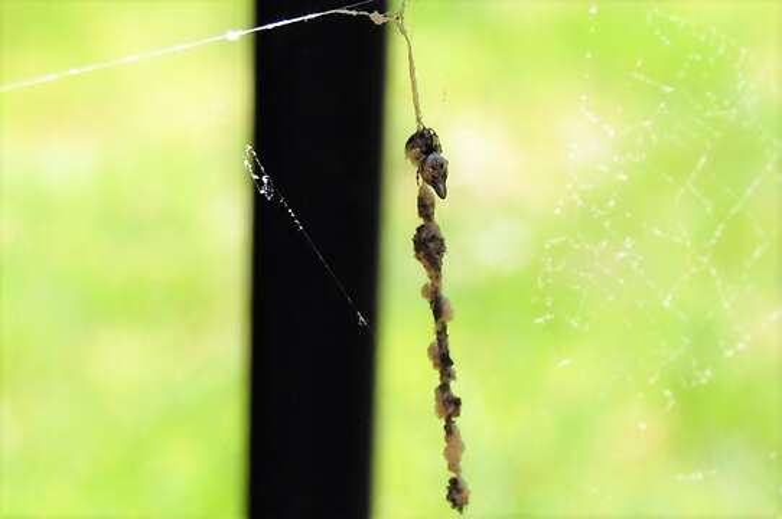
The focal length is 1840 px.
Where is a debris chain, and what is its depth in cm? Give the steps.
Location: (437, 302)
Edges: (423, 129), (458, 509)
Apparent size = √((458 - 423)² + (509 - 129)²) = 382 px
Actual size ≈ 4.2 cm
Distance from the camera = focal length · actual size / apparent size = 1840 · 4.2 / 382 = 20.2 cm
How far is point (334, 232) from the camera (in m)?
0.219
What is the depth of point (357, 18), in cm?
21.3
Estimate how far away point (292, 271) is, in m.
0.216
